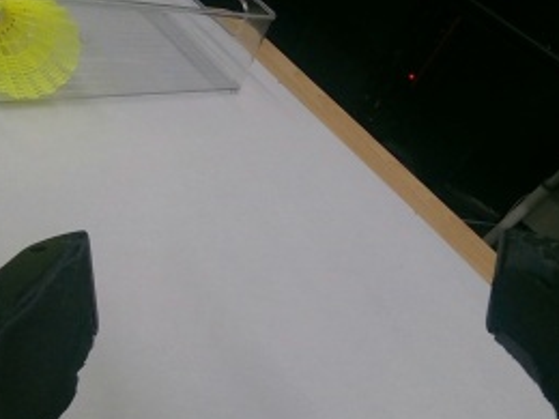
depth at the spot at pixel <540, 248>: 9 centimeters
depth at the spot at pixel <452, 409>: 28 centimeters
depth at the spot at pixel <491, 263>: 46 centimeters
depth at the spot at pixel <370, 226>: 38 centimeters
depth at the spot at pixel <228, 293>: 27 centimeters
